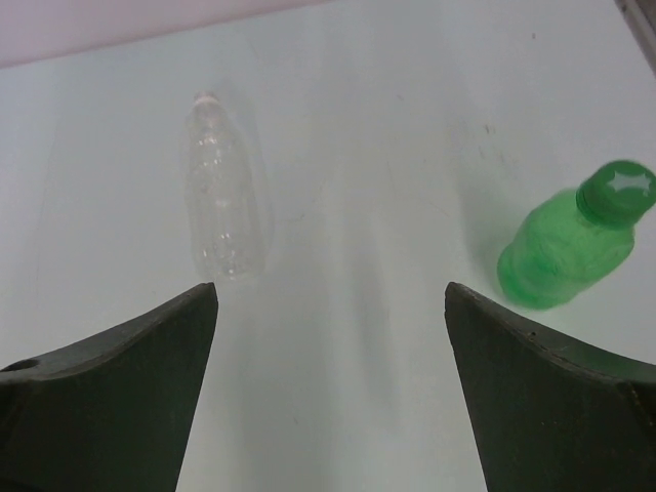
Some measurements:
<question>Suppose the picture is rotated 270 degrees clockwise. Is the green bottle at (575, 238) then in the top or bottom half?</question>
<answer>top</answer>
<question>If something struck the green bottle at (575, 238) on its right as seen in the photo, would the green bottle at (575, 238) move toward the middle or the edge of the frame?</question>
<answer>the middle</answer>
<question>Pulling the green cap at (618, 194) to centre it in the picture: is the trailing edge its left or right side?</question>
<answer>right</answer>
